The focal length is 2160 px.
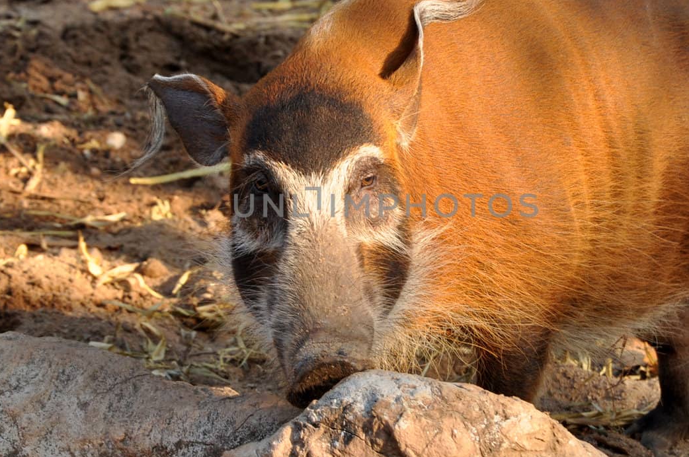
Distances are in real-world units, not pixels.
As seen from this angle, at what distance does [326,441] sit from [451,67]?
2.14 meters

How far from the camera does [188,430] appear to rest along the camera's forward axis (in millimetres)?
5605

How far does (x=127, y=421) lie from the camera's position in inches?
223

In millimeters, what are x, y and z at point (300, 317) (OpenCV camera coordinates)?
(-113, 231, 5576)

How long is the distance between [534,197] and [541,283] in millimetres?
334

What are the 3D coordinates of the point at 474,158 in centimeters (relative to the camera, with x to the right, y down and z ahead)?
(38, -20, 634)

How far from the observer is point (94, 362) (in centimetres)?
598

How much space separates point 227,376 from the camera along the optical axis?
8079 mm

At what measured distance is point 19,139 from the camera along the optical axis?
10.7 m

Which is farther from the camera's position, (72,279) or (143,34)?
(143,34)

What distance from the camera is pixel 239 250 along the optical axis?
21.3ft

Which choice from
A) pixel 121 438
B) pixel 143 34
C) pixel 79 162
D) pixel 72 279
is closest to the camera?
pixel 121 438

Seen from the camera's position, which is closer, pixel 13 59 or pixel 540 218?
pixel 540 218

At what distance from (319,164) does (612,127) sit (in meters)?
1.34

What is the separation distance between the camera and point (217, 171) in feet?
35.5

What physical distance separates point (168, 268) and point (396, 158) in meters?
3.27

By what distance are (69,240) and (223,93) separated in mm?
2888

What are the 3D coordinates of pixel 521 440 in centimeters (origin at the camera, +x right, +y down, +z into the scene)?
(39, 47, 475)

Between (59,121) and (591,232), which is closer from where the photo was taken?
(591,232)

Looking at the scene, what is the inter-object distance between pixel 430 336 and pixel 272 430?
1.36 metres

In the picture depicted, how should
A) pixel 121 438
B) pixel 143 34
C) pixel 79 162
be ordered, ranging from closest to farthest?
1. pixel 121 438
2. pixel 79 162
3. pixel 143 34

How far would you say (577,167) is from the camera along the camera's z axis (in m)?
6.74

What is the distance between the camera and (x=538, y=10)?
6931mm
